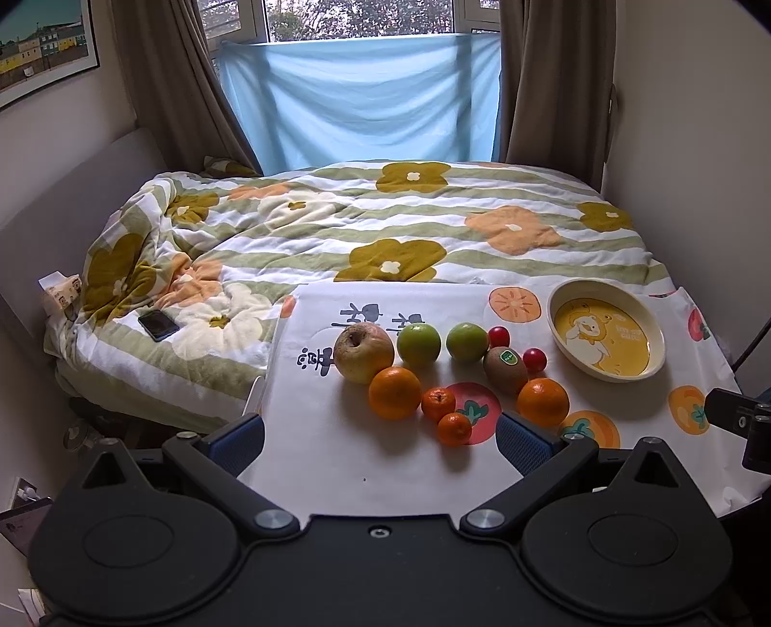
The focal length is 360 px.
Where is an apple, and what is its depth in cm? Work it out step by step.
Location: (362, 351)
Edge pixels: (338, 371), (386, 333)
Apparent span = √((386 - 338)² + (371 - 333)²) = 61 px
Real span ≈ 7.2 cm
Distance = focal length · real span / apparent span = 360 · 7.2 / 61 = 42.5 cm
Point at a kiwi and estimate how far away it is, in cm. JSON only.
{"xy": [504, 369], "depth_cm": 40.7}
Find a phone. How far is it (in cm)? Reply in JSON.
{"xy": [156, 323], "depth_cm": 84.1}
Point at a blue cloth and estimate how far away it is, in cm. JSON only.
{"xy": [413, 96], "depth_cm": 141.7}
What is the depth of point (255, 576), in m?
0.046
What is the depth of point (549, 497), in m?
0.068
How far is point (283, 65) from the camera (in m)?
1.293
